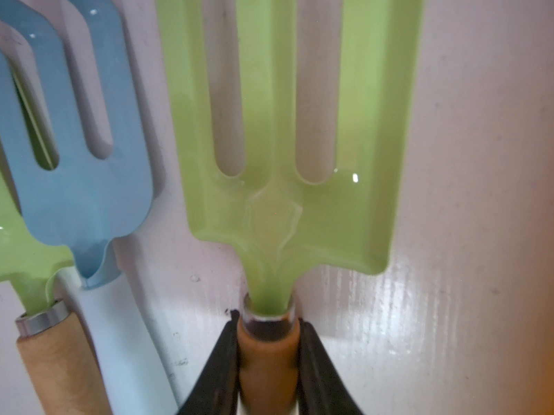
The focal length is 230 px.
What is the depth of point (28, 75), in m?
0.093
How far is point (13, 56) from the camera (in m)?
0.093
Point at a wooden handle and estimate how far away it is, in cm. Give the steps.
Position in the image: (268, 359)
Endpoints: (240, 366), (297, 366)
Apparent size = 297 - 240 = 57 px
True size ≈ 1.9 cm
Distance = focal length · true size / apparent size = 230 · 1.9 / 57 = 7.7 cm
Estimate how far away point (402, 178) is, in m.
0.077
